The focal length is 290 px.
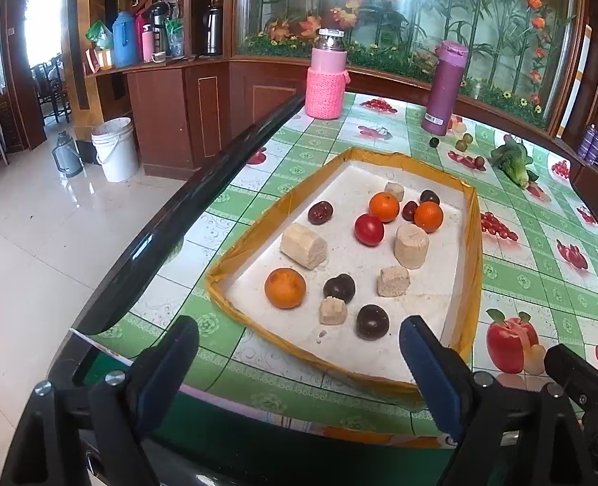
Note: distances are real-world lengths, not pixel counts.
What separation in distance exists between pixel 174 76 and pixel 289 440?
1.537m

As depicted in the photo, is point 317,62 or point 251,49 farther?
point 251,49

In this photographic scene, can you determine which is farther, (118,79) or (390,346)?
(118,79)

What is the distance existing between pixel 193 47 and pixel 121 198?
0.984 metres

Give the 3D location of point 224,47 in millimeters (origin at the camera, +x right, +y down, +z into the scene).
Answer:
(-384, -1008, 1185)

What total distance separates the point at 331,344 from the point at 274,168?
0.844ft

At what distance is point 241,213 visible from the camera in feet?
1.010

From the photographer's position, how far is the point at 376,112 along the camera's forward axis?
616mm

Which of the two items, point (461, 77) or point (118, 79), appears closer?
point (461, 77)

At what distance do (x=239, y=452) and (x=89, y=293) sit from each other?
1.252m

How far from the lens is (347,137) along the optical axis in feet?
1.579

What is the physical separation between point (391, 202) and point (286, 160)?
172 mm

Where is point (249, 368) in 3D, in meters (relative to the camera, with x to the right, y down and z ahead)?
(-0.035, 0.088, 0.184)

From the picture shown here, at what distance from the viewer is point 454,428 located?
0.192 feet

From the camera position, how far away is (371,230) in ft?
0.896

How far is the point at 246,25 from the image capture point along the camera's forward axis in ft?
3.715

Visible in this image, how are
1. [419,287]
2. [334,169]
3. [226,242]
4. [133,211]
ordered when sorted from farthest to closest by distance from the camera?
[133,211], [334,169], [226,242], [419,287]

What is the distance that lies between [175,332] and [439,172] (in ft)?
1.171

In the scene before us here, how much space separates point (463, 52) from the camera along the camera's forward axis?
41.4 centimetres

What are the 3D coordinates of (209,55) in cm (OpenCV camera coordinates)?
(-49.2, -102.7, 126.2)

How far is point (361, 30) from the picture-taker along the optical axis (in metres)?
1.067

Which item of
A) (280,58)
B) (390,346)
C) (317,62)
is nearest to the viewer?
(390,346)

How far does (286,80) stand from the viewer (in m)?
1.246
